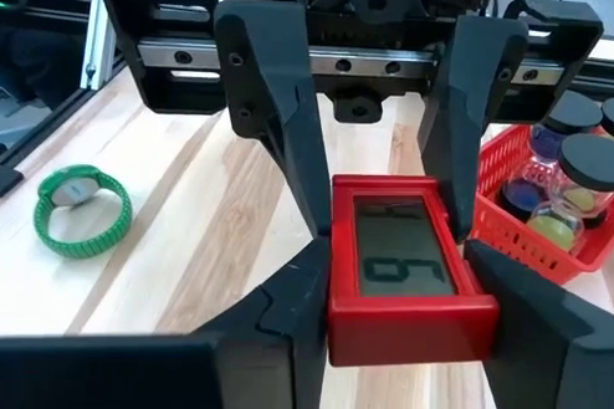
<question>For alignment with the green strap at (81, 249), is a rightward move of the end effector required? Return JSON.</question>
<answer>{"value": false}</answer>
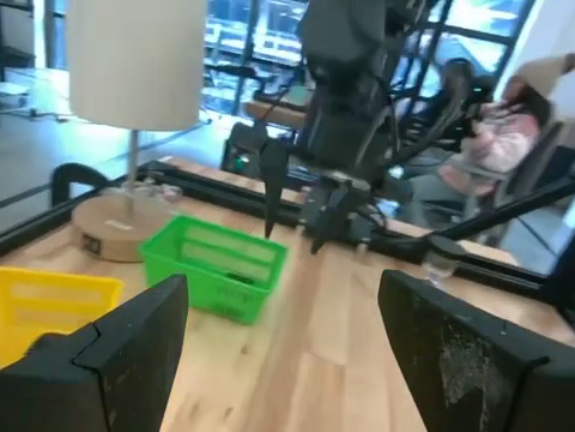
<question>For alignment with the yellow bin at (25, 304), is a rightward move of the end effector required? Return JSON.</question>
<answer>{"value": false}</answer>
